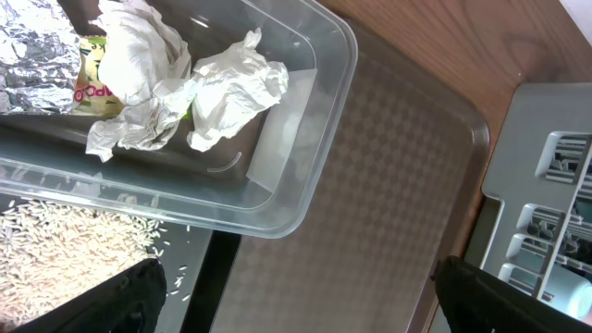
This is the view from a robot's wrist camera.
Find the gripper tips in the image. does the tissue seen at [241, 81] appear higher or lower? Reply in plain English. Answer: The tissue seen at [241, 81] is higher in the image.
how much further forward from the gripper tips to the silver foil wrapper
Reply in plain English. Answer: The forward distance from the fingertips along the gripper's pointing direction to the silver foil wrapper is 0.115 m.
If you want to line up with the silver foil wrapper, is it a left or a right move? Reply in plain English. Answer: The lateral correction needed for the silver foil wrapper is to the left.
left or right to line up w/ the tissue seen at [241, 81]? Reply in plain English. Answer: To grasp the tissue seen at [241, 81], the jaws have to slide left.
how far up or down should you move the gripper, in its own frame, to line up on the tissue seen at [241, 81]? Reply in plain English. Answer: For the arm to point straight at the tissue seen at [241, 81], its up/down shift in the gripper's frame is 0.038 m up.
